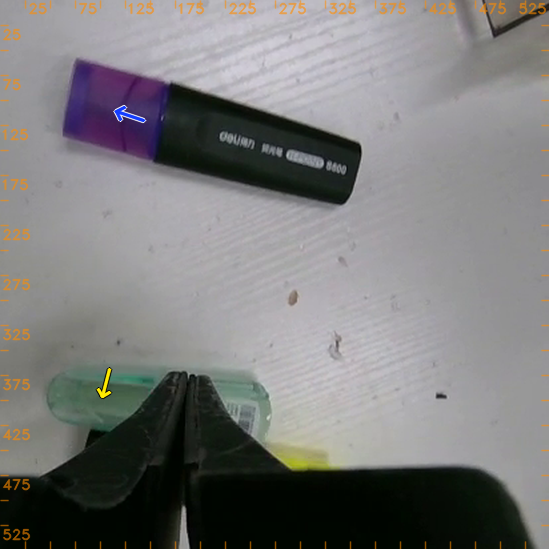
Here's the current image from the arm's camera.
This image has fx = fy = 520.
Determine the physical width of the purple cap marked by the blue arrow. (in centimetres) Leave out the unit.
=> 3.0
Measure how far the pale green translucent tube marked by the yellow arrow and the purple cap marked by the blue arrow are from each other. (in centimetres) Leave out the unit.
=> 10.2
